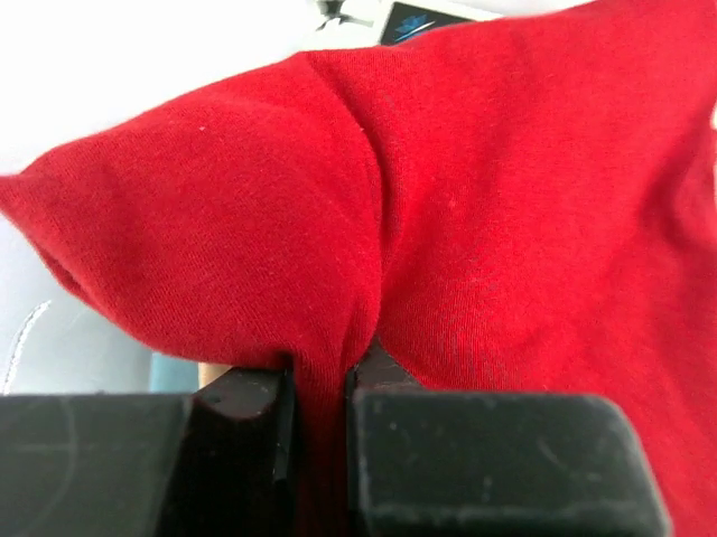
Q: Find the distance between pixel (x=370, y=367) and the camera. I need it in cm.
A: around 9.5 cm
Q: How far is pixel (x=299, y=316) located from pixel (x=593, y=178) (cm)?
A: around 17.1 cm
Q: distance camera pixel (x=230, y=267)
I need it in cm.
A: around 8.9 cm
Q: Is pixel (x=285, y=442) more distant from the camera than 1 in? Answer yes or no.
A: yes
